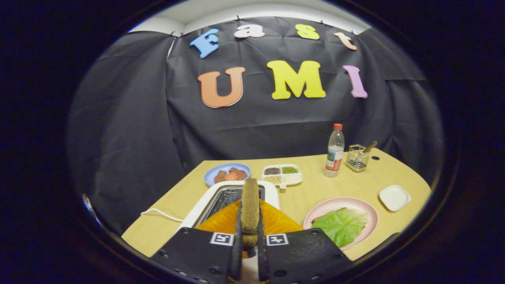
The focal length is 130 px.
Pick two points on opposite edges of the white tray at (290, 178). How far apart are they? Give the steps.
True size ~ 16.4 cm
Opposite edges: (261, 176), (302, 176)
Apparent size = 302 - 261 = 41 px
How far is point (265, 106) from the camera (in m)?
0.740
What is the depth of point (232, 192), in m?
0.208
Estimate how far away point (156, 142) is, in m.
0.607
